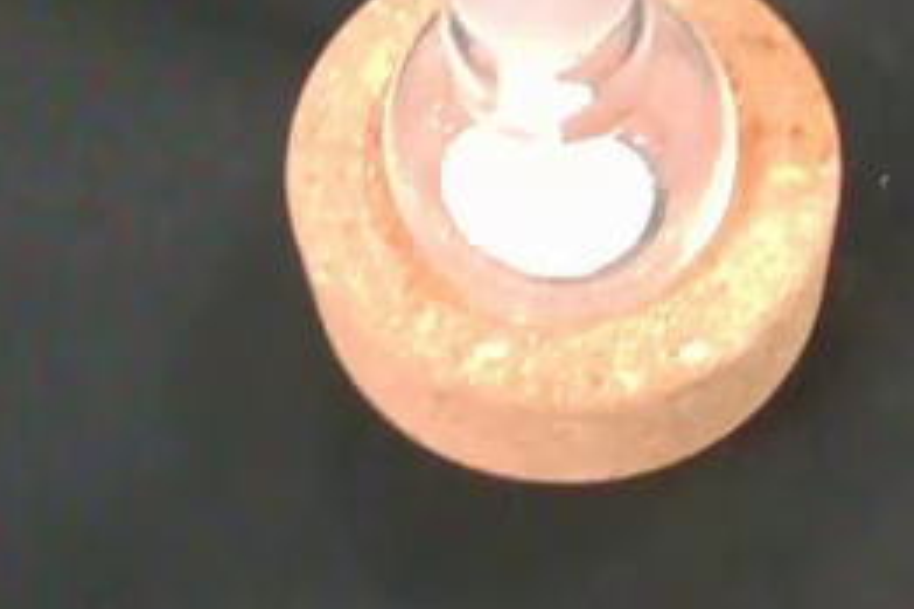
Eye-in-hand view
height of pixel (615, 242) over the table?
Measured up from the table, pixel (615, 242) is at 3.1 centimetres.

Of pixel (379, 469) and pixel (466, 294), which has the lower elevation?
Of pixel (379, 469) and pixel (466, 294), pixel (379, 469) is lower.

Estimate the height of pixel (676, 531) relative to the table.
Measured up from the table, pixel (676, 531) is at 0.0 centimetres.

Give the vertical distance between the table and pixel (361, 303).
Pixel (361, 303) is 2.7 centimetres above the table.

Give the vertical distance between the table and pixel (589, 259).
Relative to the table, the height of pixel (589, 259) is 3.1 centimetres.

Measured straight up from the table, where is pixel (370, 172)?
Relative to the table, the height of pixel (370, 172) is 2.9 centimetres.

